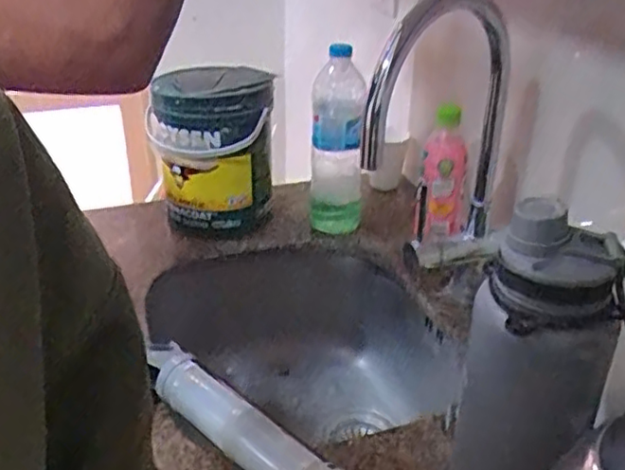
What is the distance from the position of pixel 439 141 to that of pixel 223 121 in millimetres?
295

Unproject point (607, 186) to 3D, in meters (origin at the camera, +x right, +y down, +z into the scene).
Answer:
(0.382, -0.063, 0.858)

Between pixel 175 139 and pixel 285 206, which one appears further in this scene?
pixel 285 206

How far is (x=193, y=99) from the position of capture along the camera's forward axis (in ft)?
3.03

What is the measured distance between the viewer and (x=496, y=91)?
76.6 centimetres

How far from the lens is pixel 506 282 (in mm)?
414

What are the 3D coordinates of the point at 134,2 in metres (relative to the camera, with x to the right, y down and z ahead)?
(-0.111, -0.145, 0.413)

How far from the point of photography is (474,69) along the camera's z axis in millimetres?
835

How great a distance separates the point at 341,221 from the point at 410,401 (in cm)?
28.7

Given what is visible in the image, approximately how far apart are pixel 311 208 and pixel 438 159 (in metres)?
0.24

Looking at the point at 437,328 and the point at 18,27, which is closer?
the point at 18,27

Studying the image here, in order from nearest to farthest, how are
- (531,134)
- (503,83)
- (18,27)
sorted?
(18,27) < (503,83) < (531,134)

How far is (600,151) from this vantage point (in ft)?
2.63

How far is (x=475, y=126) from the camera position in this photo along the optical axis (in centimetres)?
86.0

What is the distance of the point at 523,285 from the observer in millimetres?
399

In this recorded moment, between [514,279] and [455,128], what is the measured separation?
0.51m

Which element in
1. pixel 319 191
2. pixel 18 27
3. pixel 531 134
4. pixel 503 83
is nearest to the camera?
pixel 18 27

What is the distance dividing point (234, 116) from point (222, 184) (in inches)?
4.00

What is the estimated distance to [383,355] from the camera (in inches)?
39.67

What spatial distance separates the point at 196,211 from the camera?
96.5cm

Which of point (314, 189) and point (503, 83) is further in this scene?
point (314, 189)

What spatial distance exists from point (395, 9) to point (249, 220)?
1.522 feet

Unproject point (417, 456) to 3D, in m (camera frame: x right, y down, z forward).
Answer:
(0.099, 0.209, 0.625)
